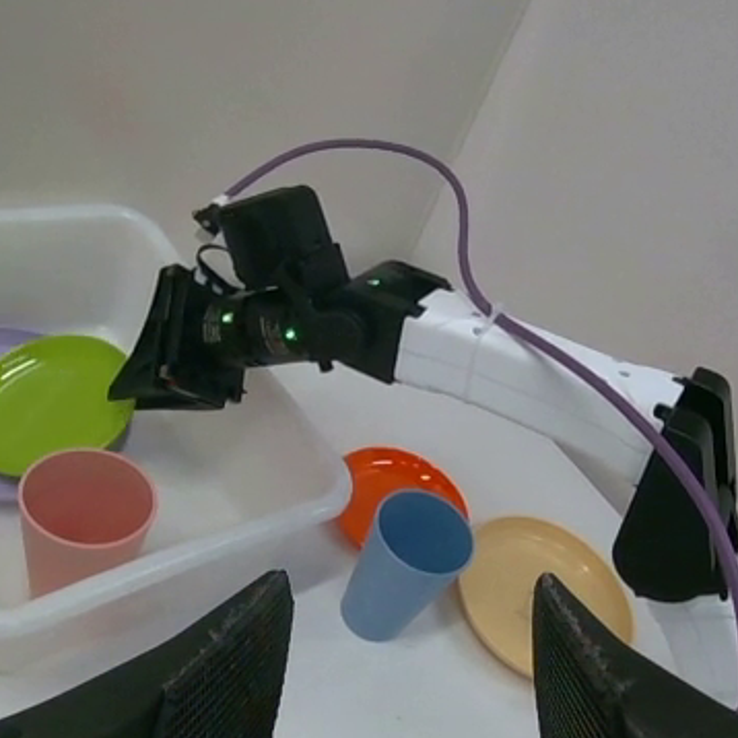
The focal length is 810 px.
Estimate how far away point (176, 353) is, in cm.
60.6
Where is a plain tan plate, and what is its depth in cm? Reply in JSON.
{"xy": [518, 547], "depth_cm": 86.1}
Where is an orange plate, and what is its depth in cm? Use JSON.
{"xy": [382, 468], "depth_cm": 85.0}
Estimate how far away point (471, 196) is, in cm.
103.5
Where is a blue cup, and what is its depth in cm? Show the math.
Pixel: (419, 547)
Edge pixels: (382, 639), (438, 497)
Span in the image = √((438 − 382)² + (639 − 497)²) = 153 px
Real span ≈ 13.5 cm
Depth = focal length × real span ÷ span in the image = 810 × 13.5 ÷ 153 = 71.5 cm
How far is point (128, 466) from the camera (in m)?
0.571
